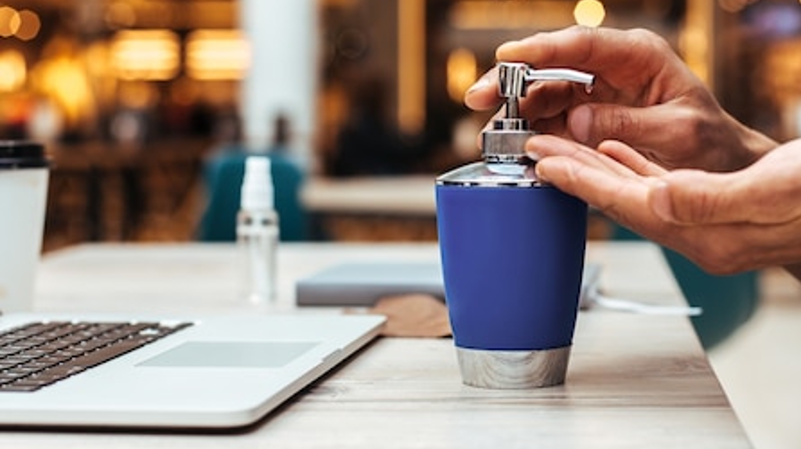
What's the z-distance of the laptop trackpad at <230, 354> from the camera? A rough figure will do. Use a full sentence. The distance between the lens and the laptop trackpad at <230, 354> is 42 in.
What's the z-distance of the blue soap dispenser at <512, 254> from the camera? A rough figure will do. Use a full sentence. The distance between the lens and the blue soap dispenser at <512, 254> is 38 in.
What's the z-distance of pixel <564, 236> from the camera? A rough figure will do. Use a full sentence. The distance between the lens and pixel <564, 236> is 38 in.
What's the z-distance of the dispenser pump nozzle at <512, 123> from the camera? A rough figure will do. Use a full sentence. The distance between the lens and the dispenser pump nozzle at <512, 123> is 39 in.
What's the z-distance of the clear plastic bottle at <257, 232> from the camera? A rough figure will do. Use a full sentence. The distance between the lens and the clear plastic bottle at <257, 232> is 56 in.
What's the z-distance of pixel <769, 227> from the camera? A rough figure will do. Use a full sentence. The distance between the lens and pixel <769, 227> is 36 in.
